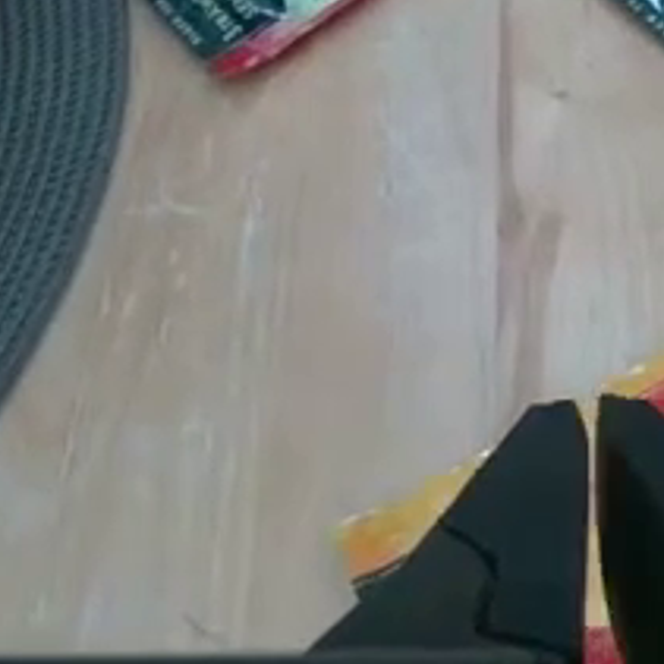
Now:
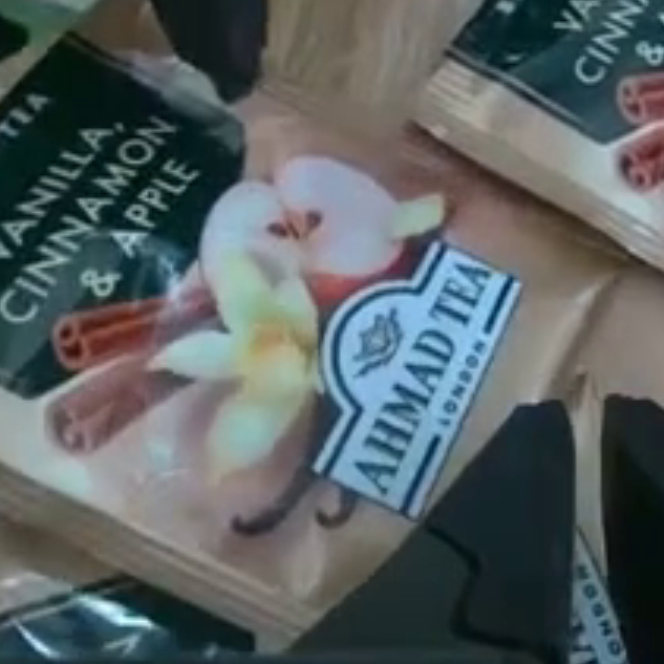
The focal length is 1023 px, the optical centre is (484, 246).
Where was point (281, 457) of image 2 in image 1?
out of view
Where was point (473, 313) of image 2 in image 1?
out of view
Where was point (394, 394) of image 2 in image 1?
out of view
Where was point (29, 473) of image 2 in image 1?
out of view
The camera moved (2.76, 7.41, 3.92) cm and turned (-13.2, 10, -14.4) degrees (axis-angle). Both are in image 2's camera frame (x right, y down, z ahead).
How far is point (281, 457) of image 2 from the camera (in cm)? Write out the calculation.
Same point in image 1: out of view, so can't triangulate
Depth ≈ 11.8 cm
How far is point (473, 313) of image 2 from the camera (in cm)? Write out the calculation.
Same point in image 1: out of view, so can't triangulate
Depth ≈ 12.5 cm
